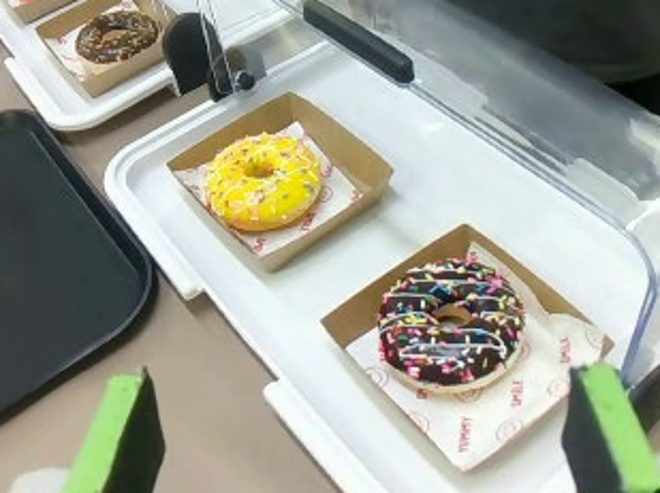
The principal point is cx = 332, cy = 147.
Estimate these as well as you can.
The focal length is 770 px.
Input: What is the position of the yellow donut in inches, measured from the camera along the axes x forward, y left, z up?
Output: 23.6, 2.0, -0.9
